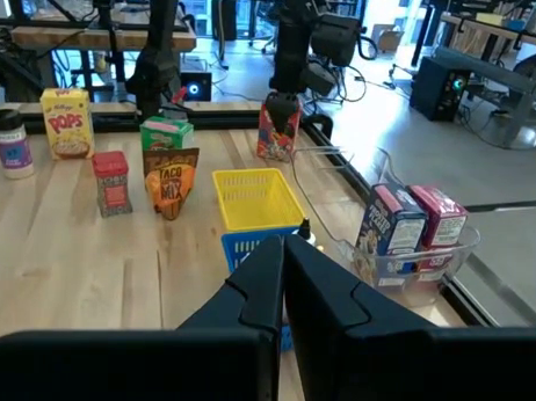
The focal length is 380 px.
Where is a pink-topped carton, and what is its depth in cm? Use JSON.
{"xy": [437, 220], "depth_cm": 42.7}
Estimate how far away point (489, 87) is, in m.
3.228
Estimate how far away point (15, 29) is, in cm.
151.6
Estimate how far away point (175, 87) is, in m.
0.876
